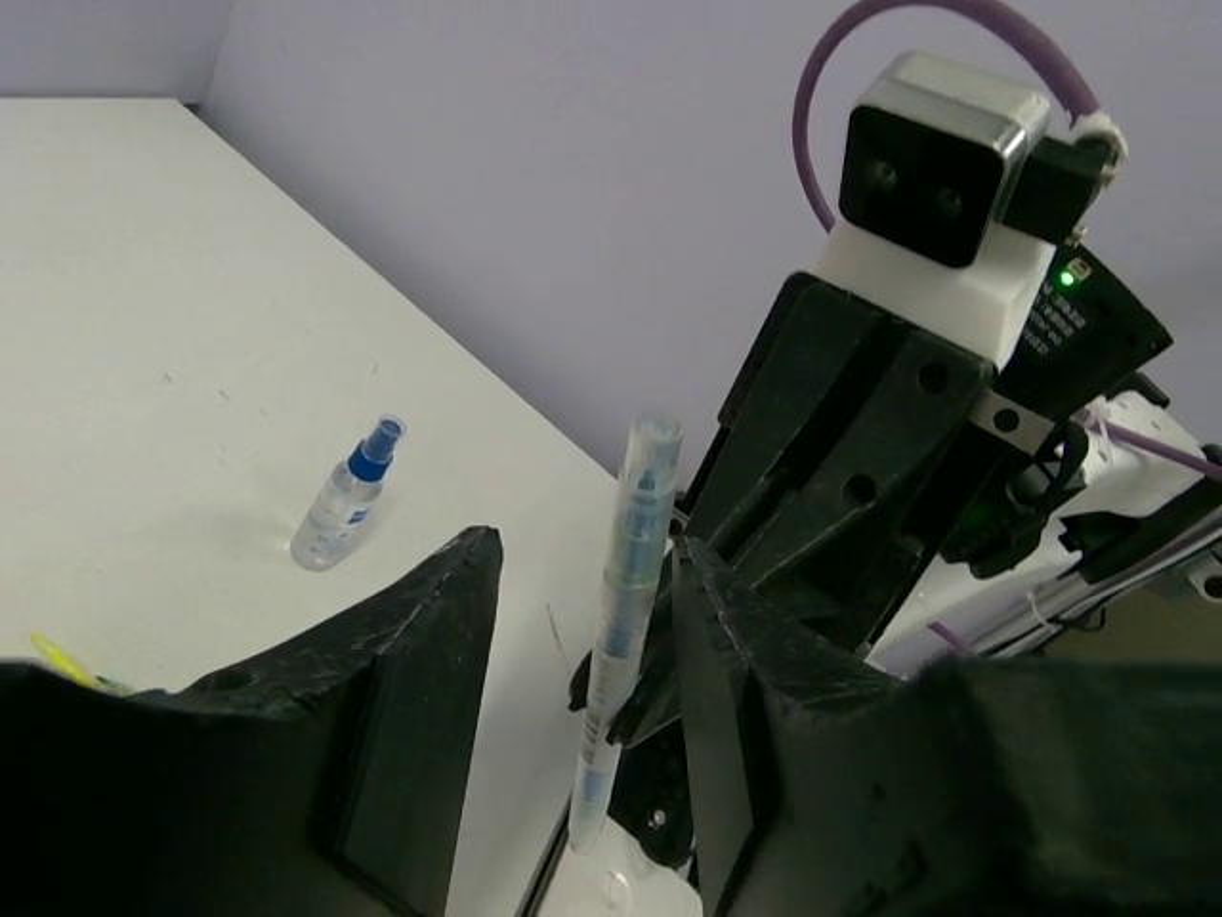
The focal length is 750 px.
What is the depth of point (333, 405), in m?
0.605
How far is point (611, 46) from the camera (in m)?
0.651
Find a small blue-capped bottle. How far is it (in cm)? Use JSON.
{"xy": [325, 539], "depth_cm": 47.4}
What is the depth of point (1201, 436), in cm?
62.6
